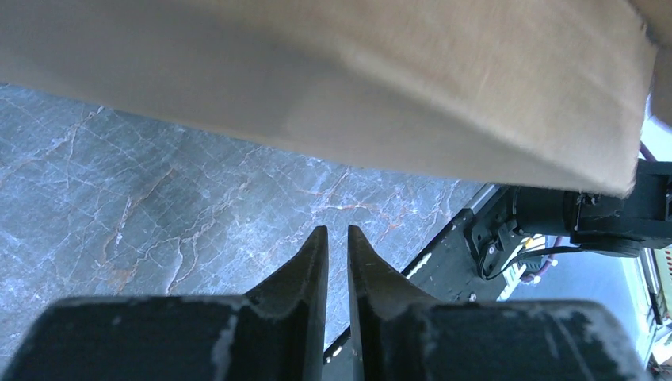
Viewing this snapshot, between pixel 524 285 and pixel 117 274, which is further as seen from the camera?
pixel 524 285

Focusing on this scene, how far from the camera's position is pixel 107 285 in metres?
0.186

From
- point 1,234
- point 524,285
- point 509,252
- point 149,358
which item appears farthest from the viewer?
point 524,285

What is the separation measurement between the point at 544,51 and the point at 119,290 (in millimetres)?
224

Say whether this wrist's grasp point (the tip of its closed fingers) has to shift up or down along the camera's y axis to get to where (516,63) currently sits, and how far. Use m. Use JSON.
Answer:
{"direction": "up", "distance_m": 0.053}

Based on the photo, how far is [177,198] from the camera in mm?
206

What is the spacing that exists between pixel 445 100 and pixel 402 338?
0.063 meters

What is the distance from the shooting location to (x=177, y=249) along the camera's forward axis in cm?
20.6

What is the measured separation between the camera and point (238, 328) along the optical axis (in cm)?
3.5

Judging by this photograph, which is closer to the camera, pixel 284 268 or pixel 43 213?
pixel 284 268

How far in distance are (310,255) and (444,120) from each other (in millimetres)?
56

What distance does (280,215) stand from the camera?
0.244 m

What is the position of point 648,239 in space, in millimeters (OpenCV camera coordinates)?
(261, 40, 289)

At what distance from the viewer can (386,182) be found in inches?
11.87

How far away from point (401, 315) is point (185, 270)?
20.5cm

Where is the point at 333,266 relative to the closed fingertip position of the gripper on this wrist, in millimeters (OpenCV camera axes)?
(-4, 40, 120)

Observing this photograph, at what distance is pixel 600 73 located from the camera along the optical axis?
114 millimetres

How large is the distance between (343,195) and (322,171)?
0.027 m

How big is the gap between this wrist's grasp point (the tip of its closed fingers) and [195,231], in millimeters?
109

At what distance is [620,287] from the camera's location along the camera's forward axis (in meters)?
0.616

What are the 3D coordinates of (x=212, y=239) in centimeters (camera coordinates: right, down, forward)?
(-8.2, 3.0, 21.8)

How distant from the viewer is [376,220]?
29.4cm

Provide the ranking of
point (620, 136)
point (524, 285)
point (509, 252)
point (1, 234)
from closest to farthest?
point (620, 136)
point (1, 234)
point (509, 252)
point (524, 285)

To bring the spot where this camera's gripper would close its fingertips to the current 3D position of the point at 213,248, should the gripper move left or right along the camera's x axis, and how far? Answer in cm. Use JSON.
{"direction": "left", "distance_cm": 8.0}

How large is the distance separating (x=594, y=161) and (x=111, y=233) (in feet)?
0.758

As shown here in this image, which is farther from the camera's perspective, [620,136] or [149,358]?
[620,136]

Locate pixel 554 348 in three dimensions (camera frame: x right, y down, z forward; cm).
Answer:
(1.9, 1.4, 3.1)
